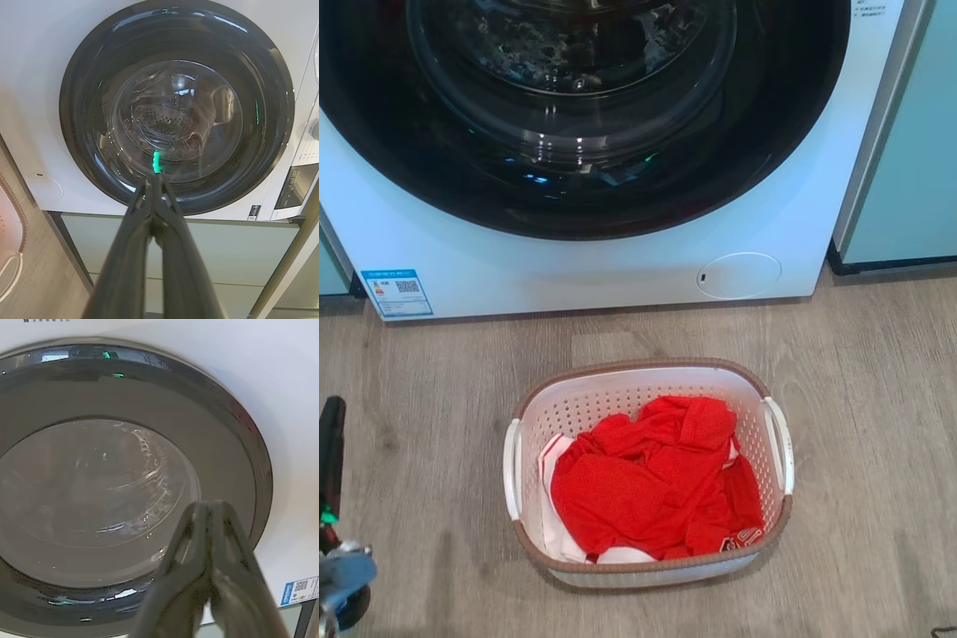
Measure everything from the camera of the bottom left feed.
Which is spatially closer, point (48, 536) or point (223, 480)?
point (223, 480)

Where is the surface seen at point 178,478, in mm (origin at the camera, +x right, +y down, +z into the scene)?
(27, 0, 568)

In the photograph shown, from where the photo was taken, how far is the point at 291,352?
483 millimetres

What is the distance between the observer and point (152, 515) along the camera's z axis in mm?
617

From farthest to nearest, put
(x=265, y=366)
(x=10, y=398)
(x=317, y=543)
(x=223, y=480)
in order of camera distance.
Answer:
(x=317, y=543) → (x=223, y=480) → (x=265, y=366) → (x=10, y=398)

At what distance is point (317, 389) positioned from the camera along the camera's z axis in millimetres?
518

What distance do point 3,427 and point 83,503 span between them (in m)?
0.165

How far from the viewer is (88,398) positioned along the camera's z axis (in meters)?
0.457

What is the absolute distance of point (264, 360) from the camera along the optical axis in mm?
483

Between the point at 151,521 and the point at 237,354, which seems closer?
the point at 237,354

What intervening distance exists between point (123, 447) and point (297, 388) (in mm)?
248

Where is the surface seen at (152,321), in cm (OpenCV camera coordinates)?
(-0.9, -17.7, 44.0)

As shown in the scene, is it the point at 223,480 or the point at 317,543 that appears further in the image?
the point at 317,543

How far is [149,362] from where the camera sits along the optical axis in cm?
42.4

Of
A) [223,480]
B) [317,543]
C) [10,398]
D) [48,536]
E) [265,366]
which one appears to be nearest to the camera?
[10,398]

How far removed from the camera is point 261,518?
1.916 ft

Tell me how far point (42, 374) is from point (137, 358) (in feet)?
0.326

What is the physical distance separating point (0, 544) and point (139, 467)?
22.2 centimetres

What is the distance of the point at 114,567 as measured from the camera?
653 millimetres

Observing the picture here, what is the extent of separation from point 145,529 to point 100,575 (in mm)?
104

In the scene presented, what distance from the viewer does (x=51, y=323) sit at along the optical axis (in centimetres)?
42.7

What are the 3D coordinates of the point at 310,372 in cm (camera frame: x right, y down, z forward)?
(20.0, -14.1, 50.2)

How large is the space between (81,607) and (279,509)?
0.345m
